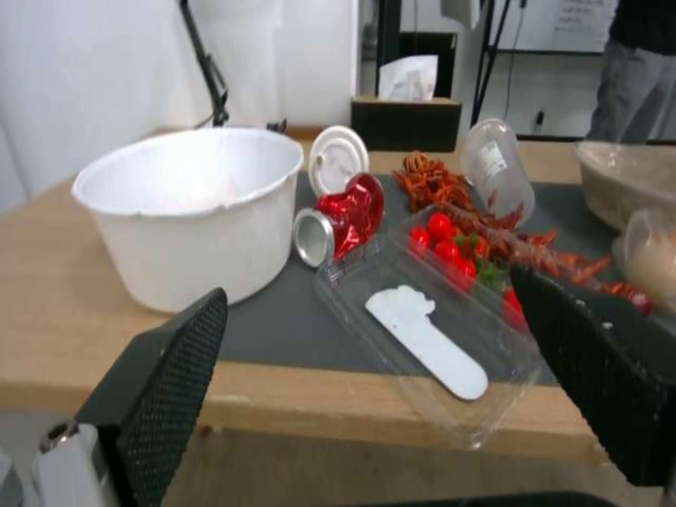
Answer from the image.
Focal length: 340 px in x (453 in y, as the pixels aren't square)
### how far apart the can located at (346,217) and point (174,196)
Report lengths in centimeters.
~22.7 centimeters.

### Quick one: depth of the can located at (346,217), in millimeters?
~419 millimeters.

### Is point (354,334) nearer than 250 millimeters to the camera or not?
No.

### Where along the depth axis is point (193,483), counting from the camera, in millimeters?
~1039 millimeters.

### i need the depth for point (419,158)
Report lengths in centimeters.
~59.9 centimeters.

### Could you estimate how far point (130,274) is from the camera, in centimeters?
~32.2 centimeters.

